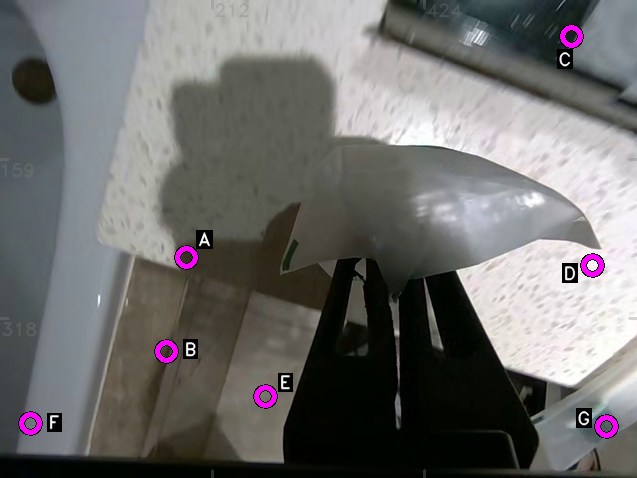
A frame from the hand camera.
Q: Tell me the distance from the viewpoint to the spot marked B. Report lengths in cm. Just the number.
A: 51.5
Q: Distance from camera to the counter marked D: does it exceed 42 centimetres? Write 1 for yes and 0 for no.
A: 0
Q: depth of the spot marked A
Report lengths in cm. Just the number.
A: 21.2
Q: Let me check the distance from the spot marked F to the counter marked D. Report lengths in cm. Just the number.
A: 59.6
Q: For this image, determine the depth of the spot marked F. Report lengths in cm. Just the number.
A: 51.8
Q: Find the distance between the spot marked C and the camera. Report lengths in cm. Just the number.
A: 16.9
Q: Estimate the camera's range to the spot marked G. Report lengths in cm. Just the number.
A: 20.0
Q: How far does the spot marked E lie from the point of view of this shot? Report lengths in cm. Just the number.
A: 125.9
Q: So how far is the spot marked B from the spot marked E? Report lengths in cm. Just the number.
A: 81.2
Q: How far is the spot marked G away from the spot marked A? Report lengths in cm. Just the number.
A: 22.2
